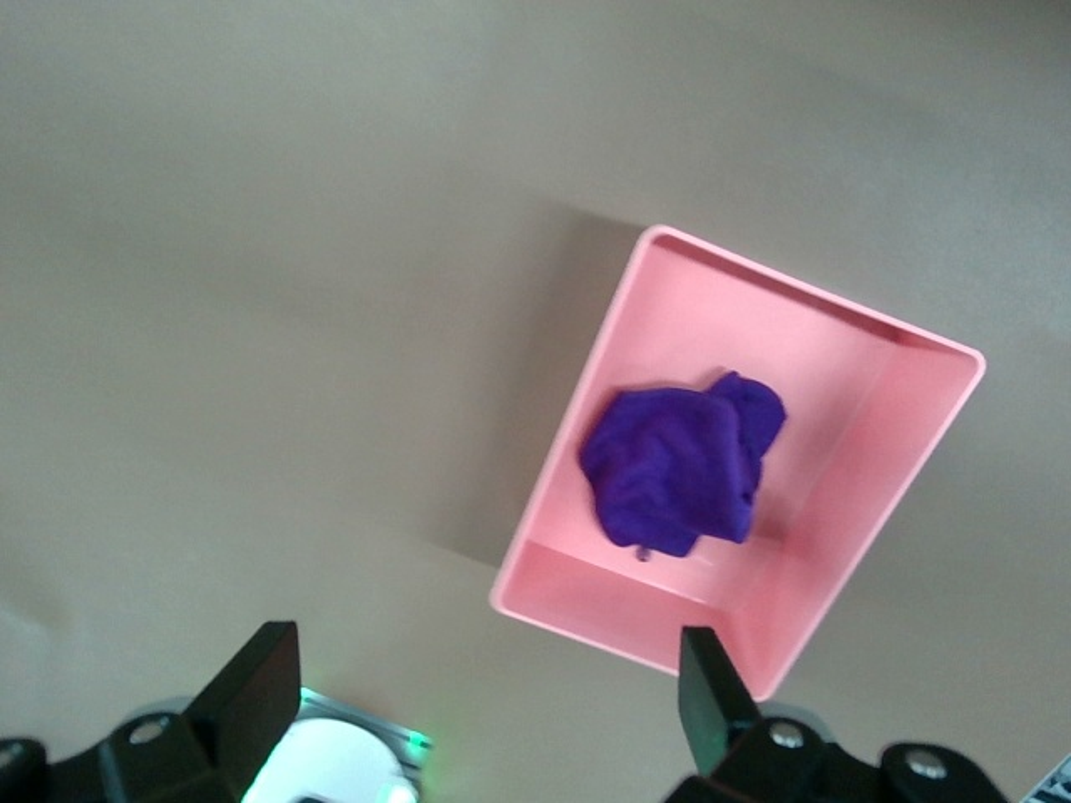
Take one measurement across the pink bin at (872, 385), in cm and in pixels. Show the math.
Physical size ≈ 32.9 cm
Edges: (660, 668), (817, 288)
Apparent size = √((817 − 660)² + (668 − 288)²) = 411 px
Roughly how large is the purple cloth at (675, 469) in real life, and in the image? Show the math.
Physical size ≈ 14.7 cm
Edges: (591, 485), (764, 454)
Apparent size = √((764 − 591)² + (485 − 454)²) = 176 px
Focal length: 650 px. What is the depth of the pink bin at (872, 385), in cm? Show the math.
Depth = focal length × physical size / apparent size = 650 × 32.9 / 411 = 52.0 cm
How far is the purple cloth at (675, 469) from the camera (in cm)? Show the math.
Depth = focal length × physical size / apparent size = 650 × 14.7 / 176 = 54.3 cm
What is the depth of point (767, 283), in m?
0.509
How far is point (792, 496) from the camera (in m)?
0.568
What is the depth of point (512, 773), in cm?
71.4
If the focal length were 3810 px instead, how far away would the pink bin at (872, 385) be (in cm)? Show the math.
Depth = focal length × physical size / apparent size = 3810 × 32.9 / 411 = 305.0 cm
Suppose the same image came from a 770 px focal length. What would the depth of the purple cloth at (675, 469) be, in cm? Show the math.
Depth = focal length × physical size / apparent size = 770 × 14.7 / 176 = 64.3 cm
